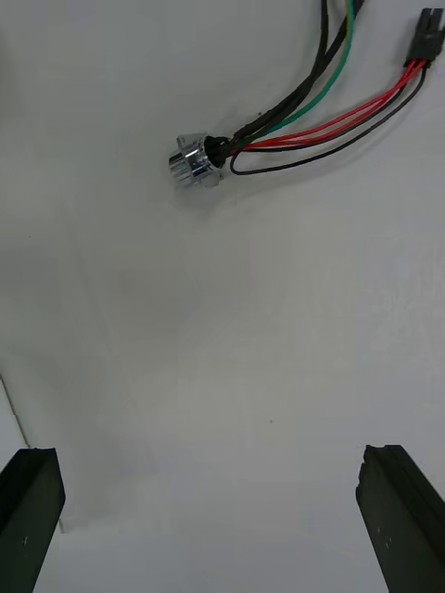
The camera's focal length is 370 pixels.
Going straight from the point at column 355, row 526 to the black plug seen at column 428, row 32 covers 317 millimeters.
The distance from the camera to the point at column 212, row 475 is 287 millimeters.
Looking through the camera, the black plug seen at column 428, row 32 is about 199 millimeters away.
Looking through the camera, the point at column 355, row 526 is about 258 millimeters away.
